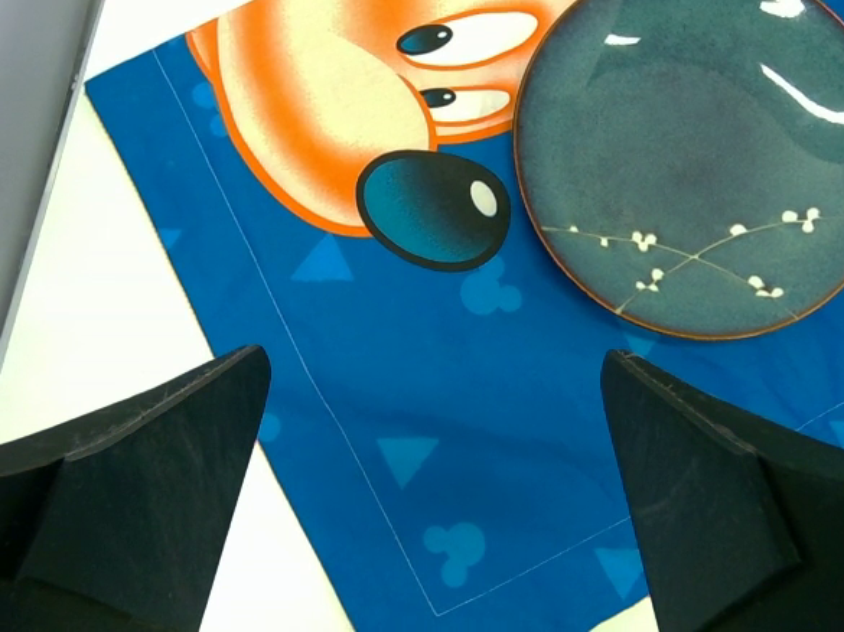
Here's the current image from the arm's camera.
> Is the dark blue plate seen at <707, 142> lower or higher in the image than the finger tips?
higher
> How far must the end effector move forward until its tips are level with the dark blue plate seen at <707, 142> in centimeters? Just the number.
19.5
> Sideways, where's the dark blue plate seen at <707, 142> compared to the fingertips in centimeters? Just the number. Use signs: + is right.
+15.1
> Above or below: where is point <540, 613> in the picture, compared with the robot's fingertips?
below
